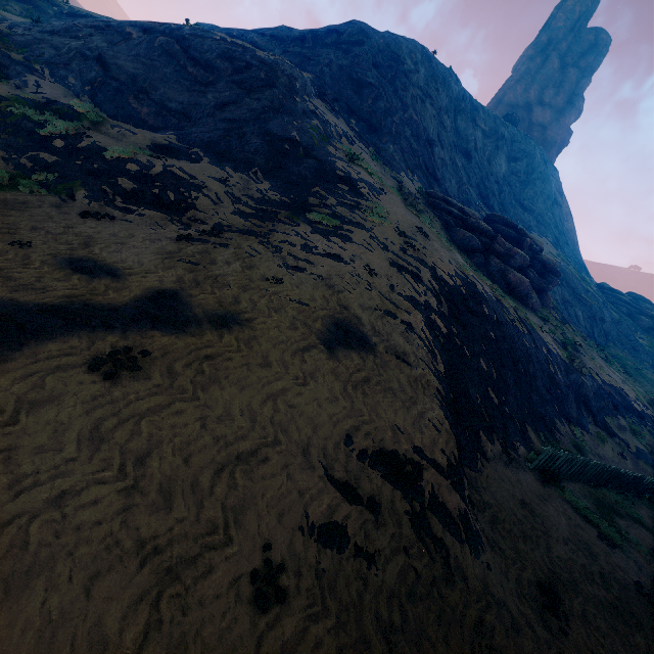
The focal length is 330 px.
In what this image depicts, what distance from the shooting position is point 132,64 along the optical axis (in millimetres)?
19156

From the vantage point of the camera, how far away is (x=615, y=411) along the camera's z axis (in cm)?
2095

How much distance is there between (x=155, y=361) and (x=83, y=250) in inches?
171

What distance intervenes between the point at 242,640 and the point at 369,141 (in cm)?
2903

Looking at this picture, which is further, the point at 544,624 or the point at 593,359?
the point at 593,359

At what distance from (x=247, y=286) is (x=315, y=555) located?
5.84 meters

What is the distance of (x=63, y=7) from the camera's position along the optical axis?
102 feet

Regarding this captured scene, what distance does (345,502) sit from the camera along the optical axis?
4.84m

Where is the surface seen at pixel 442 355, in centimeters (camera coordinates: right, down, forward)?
(363, 88, 1023)

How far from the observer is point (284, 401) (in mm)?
5598

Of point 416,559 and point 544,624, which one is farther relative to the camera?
point 544,624

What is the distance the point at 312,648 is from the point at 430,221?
21053mm

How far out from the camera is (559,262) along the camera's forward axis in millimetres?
41969

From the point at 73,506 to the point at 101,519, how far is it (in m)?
0.31

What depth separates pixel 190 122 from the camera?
18859 mm

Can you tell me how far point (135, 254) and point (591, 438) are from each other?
70.9 feet

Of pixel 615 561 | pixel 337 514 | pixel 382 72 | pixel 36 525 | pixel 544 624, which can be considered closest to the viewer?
pixel 36 525

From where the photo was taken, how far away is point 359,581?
14.0 ft

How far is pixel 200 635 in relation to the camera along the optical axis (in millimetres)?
3076

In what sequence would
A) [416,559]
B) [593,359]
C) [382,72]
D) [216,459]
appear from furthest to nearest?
[382,72]
[593,359]
[416,559]
[216,459]

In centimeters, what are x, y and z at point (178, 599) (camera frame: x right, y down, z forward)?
(-144, 264, 317)

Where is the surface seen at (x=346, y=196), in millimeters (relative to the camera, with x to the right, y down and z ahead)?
(933, -6101, 15312)
